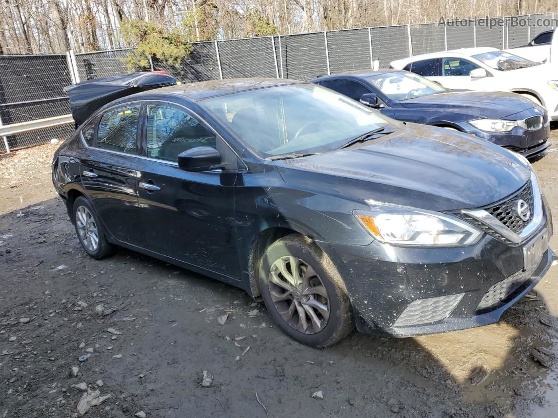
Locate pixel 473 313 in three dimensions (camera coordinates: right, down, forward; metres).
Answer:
(1.10, 0.59, 2.90)

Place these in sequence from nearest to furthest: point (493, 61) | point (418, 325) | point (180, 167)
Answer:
point (418, 325)
point (180, 167)
point (493, 61)

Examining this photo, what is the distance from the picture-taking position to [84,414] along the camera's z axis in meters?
3.01

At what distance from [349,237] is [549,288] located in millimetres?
1838

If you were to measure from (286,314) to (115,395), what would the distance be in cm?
118

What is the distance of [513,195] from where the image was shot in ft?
10.1

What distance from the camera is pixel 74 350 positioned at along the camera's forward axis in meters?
3.75

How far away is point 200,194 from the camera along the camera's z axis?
3.78 meters

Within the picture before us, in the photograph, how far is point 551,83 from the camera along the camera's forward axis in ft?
30.0

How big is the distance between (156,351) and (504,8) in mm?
44933

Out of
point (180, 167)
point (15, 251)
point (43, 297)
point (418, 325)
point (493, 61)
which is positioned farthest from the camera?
point (493, 61)

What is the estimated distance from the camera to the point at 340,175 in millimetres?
3129

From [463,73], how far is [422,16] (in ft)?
76.8

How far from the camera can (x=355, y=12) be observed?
28.0 meters

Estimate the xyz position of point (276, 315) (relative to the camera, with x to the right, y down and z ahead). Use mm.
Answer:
(-18, 736, 3547)

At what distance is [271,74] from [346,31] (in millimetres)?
3904

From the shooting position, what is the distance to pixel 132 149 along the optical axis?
4.53 meters

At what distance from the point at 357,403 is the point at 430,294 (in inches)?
28.4

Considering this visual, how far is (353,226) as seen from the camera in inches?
114

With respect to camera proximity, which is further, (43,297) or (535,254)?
(43,297)

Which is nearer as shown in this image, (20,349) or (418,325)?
(418,325)

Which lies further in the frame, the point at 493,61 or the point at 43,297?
the point at 493,61

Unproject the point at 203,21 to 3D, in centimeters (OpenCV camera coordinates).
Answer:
(-304, -753, 2082)
